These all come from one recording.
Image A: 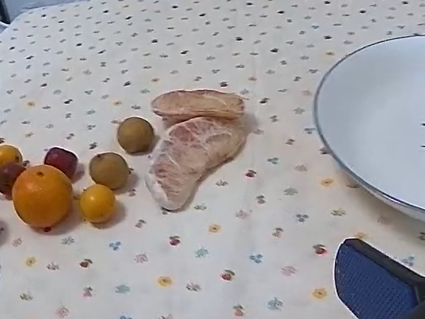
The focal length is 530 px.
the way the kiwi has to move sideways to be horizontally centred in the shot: right.
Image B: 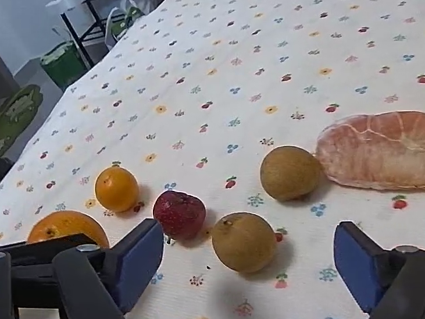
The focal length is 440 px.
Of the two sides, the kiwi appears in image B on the right.
